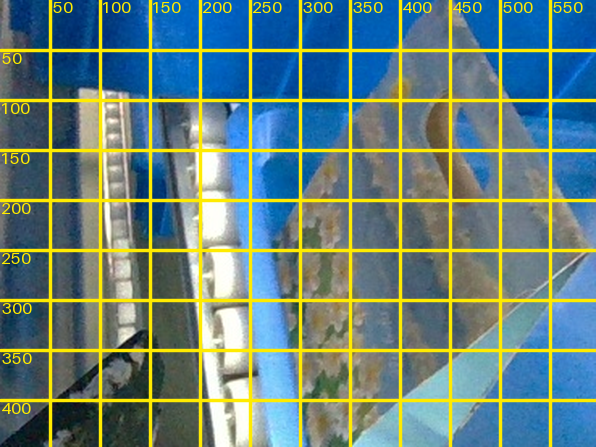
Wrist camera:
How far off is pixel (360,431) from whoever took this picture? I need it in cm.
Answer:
Around 23.9 cm
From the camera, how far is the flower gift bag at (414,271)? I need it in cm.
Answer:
Around 22.2 cm
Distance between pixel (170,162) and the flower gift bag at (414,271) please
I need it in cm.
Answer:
Around 19.4 cm
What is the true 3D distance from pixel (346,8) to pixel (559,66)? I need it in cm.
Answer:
Around 16.1 cm
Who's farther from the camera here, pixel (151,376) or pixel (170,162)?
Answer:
Pixel (170,162)
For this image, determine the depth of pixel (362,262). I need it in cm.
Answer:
Around 25.5 cm
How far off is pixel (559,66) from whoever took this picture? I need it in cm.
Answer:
Around 39.7 cm
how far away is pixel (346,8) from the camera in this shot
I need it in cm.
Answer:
Around 32.2 cm
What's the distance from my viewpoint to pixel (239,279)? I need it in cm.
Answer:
Around 32.5 cm
